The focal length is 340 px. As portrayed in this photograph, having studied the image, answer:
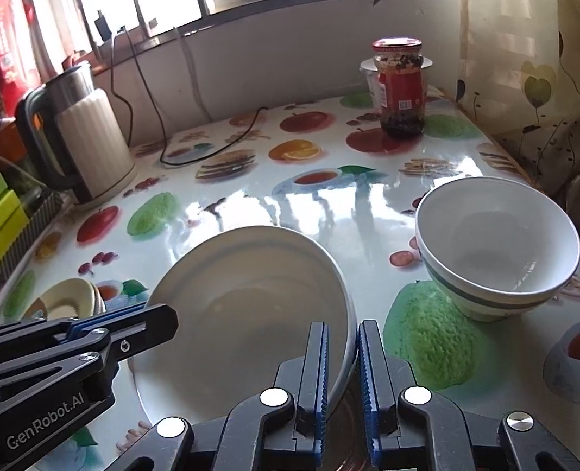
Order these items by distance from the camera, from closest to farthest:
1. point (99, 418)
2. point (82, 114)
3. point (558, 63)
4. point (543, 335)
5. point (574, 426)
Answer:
point (574, 426) < point (543, 335) < point (99, 418) < point (558, 63) < point (82, 114)

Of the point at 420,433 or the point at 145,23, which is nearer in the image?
the point at 420,433

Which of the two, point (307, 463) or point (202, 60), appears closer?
point (307, 463)

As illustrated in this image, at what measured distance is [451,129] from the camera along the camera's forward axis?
427 millimetres

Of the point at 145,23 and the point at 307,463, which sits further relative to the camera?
the point at 145,23

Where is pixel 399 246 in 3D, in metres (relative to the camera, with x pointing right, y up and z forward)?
(0.097, -0.010, 0.284)

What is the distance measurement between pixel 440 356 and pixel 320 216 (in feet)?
0.623

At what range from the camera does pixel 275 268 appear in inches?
6.45

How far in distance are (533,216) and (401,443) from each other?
204mm

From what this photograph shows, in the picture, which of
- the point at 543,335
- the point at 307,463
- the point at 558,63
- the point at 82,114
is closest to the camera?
the point at 307,463

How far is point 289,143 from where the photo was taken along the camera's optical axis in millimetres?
497

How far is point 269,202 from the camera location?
0.384 m

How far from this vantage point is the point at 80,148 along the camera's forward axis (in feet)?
1.507

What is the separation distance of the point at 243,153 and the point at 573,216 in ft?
1.796

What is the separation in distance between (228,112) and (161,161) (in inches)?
7.66

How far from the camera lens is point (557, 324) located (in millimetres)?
180

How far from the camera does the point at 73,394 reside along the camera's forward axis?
79mm

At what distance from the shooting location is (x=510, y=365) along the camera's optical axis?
0.175 meters

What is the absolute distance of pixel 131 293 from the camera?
1.070 ft

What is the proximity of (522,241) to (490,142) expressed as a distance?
253 mm

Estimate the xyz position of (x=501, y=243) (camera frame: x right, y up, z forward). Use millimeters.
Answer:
(150, -5, 205)

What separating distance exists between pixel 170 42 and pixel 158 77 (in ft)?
0.271

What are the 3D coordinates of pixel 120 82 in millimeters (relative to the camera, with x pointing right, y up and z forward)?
(-395, 341, 630)
